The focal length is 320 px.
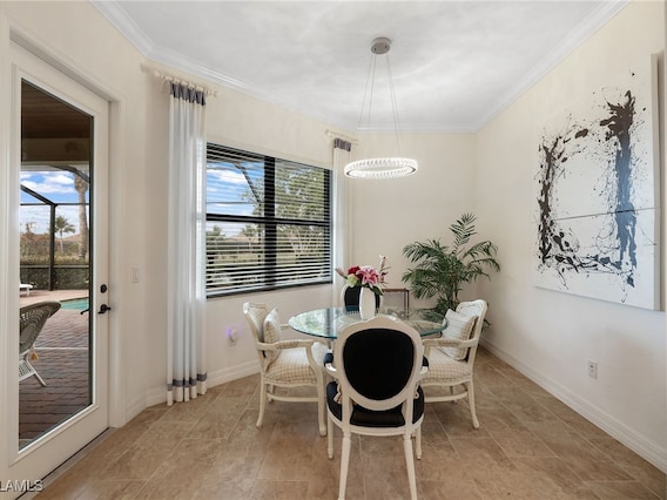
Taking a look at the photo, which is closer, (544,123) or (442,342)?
(442,342)

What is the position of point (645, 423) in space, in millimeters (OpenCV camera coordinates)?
(2022, 1122, 2064)

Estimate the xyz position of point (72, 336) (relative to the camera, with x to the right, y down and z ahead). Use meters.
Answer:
(-1.76, 0.58, 2.20)

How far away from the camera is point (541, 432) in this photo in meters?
2.34

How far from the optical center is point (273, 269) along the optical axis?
12.6 ft

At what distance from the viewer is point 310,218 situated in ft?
13.8

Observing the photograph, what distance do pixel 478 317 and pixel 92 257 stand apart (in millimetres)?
2846

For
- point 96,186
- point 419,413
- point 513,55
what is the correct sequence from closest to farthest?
point 419,413 < point 96,186 < point 513,55

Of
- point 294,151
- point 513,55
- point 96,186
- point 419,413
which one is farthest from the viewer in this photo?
point 294,151

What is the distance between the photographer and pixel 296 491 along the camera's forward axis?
5.92ft

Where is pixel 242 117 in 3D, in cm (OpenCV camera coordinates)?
(-97, -142, 348)

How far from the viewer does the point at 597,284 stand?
94.1 inches

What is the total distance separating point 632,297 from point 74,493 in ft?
11.7

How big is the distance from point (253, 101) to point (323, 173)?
124 cm

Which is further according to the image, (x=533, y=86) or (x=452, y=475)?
(x=533, y=86)

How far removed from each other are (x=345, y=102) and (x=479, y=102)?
1.60 meters

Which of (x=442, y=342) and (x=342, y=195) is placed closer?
(x=442, y=342)

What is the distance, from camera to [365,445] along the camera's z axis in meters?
2.24

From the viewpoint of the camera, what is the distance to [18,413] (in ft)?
5.88

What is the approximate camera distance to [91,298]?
7.65 feet

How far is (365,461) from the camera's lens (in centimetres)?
206

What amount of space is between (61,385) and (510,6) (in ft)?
13.2

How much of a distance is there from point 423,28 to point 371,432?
114 inches
